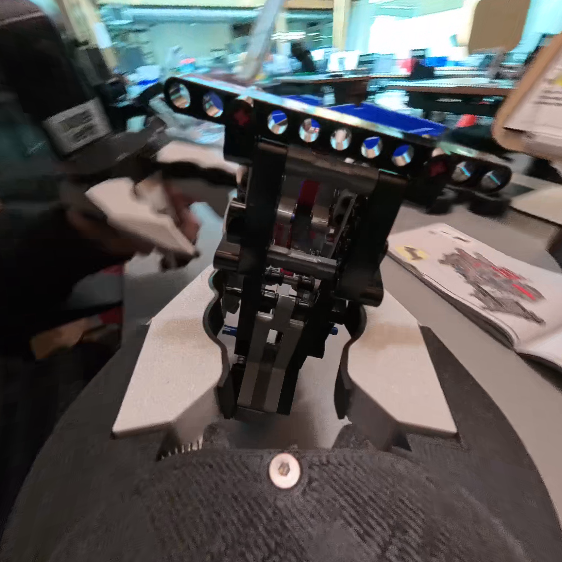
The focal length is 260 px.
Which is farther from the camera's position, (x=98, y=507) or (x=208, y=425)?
(x=208, y=425)

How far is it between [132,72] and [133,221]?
5.966m

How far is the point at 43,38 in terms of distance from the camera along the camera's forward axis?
0.162 metres

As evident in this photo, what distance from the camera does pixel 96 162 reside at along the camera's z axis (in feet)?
0.659

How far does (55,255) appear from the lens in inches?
11.17

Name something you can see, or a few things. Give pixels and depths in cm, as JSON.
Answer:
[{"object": "black chassis", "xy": [296, 245], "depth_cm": 9.3}, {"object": "long black holed beam", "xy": [337, 136], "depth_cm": 6.9}]

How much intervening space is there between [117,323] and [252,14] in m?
6.650

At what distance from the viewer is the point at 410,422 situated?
60 millimetres

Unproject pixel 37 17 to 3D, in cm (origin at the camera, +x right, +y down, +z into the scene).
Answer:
(-13.8, -14.9, 15.5)

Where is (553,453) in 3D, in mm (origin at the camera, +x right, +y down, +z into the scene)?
(168, 107, 158)

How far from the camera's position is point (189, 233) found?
245 millimetres

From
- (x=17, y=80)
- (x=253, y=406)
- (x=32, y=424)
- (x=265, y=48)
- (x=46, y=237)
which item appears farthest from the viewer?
(x=265, y=48)

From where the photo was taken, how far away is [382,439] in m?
0.065

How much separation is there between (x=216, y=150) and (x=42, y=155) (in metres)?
1.453

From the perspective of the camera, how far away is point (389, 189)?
71 millimetres

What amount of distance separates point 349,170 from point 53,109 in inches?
8.97

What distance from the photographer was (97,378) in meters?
0.071

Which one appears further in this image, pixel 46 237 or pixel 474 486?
pixel 46 237
